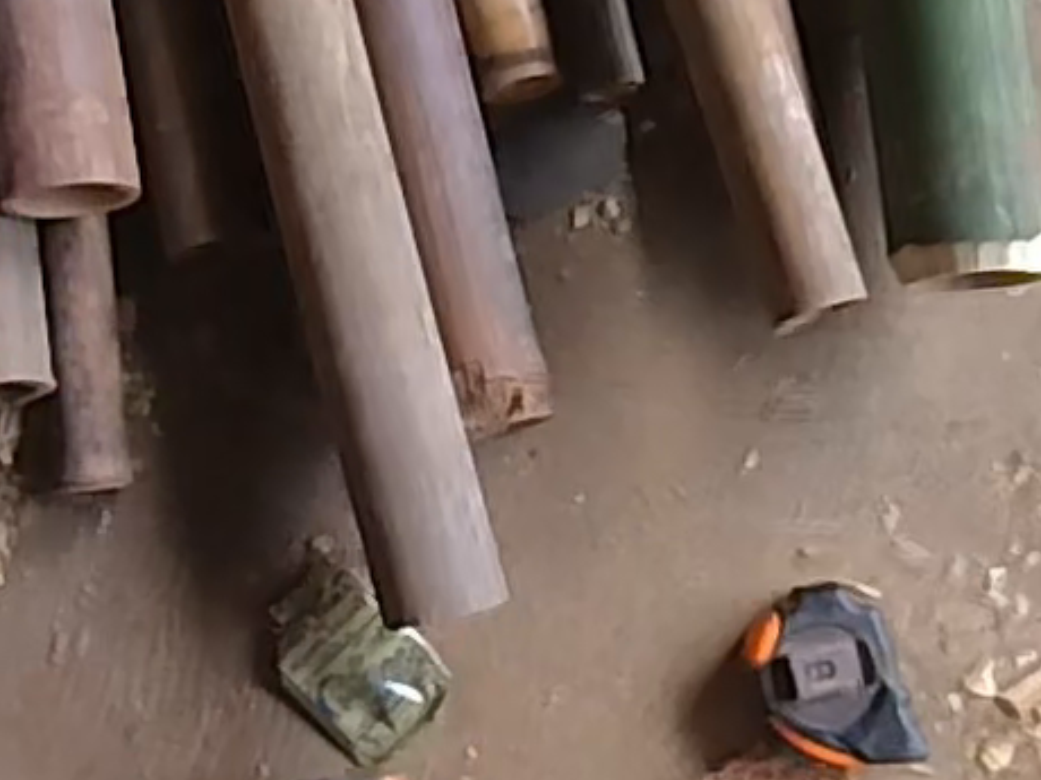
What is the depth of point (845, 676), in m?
0.56
